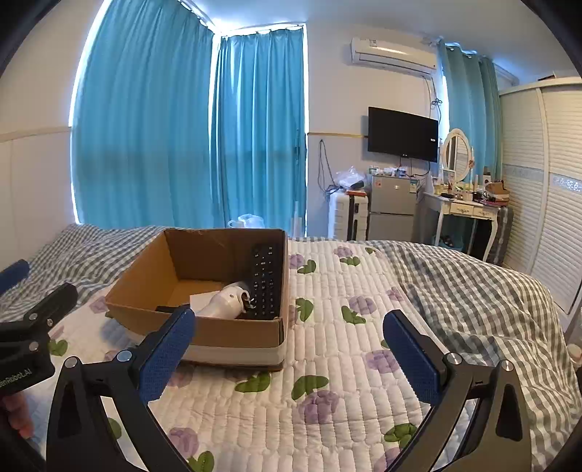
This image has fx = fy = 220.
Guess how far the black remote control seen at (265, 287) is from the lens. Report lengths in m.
0.317 m.
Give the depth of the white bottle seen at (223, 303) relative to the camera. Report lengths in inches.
11.1 in.
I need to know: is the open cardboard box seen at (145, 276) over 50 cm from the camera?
No.
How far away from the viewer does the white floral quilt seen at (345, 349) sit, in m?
0.266 m.
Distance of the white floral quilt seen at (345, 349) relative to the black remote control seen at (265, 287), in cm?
14.1 cm.
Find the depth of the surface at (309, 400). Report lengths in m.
0.205 m.
